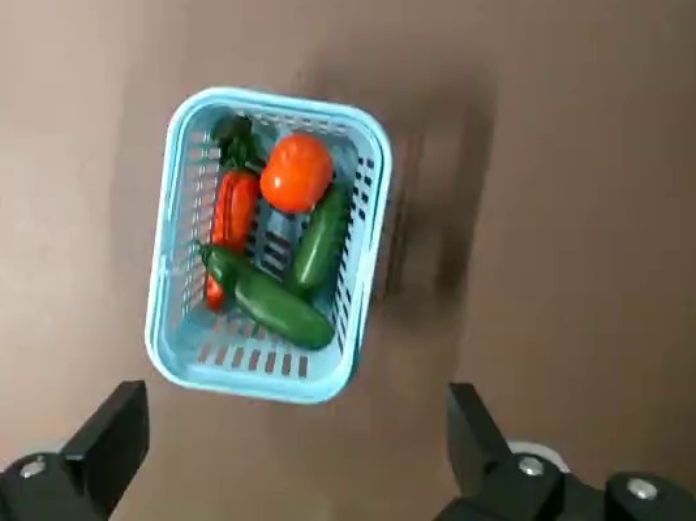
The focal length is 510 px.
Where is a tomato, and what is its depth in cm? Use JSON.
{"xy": [297, 172], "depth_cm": 52.1}
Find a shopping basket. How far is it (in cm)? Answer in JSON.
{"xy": [269, 245], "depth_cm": 60.4}
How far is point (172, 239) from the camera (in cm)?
46.0
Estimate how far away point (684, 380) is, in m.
0.638
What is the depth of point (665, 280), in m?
0.620
